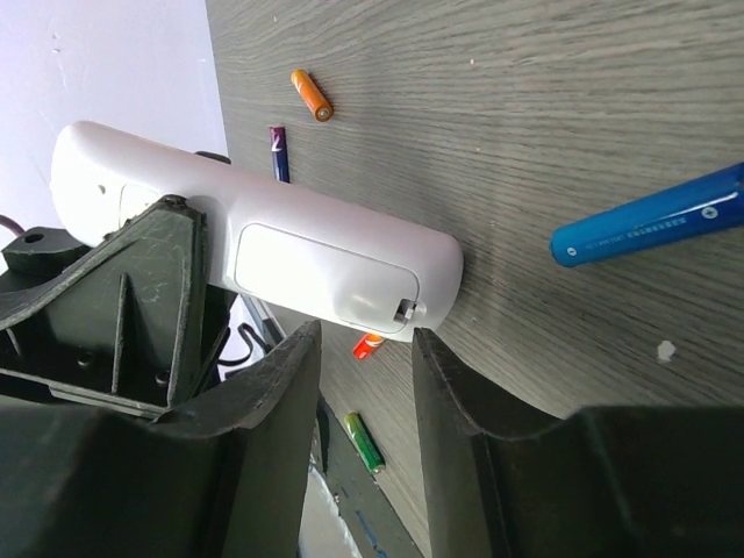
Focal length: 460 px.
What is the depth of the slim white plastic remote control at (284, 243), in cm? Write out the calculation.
Physical span: about 13.7 cm
Edges: (51, 172), (454, 296)
Span in pixels = sqrt((454 - 51)^2 + (296 - 172)^2) = 422 px
Depth = focal length * physical span / span in pixels = 460 * 13.7 / 422 = 14.9 cm
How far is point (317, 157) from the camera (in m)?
0.276
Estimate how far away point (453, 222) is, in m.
0.161
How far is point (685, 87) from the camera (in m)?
0.084
